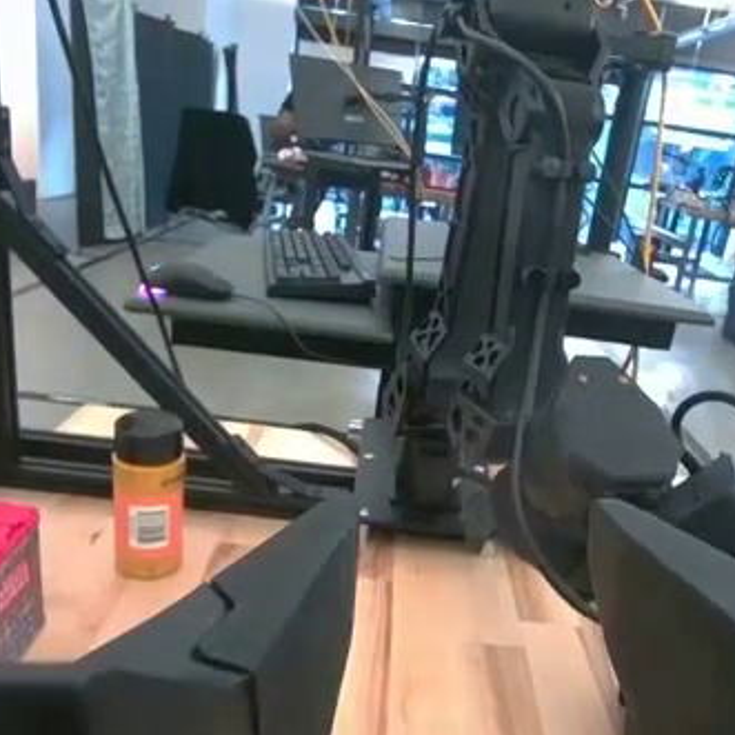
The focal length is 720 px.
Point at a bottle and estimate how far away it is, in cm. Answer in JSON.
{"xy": [147, 465], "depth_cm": 47.7}
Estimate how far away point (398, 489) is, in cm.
62.6
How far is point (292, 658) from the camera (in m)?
0.071
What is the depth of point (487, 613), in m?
0.523
